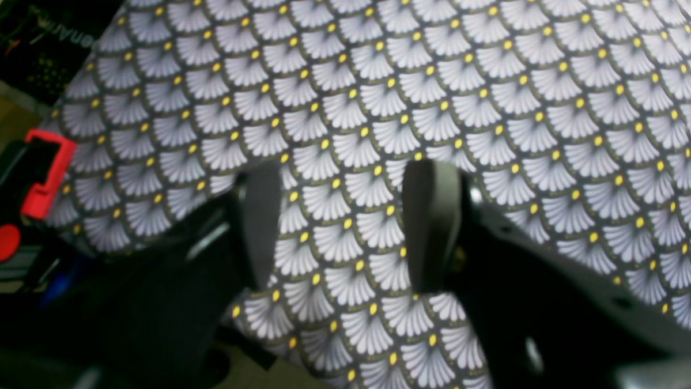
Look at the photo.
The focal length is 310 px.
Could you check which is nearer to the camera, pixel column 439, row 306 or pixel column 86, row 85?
Pixel column 439, row 306

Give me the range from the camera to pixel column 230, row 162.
Approximately 8.0 inches

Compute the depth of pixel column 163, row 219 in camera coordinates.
Approximately 7.8 inches

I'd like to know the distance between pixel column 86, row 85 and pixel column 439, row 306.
Approximately 10.9 inches

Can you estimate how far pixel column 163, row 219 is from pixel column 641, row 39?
Approximately 13.3 inches

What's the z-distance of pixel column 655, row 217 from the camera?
Approximately 7.4 inches

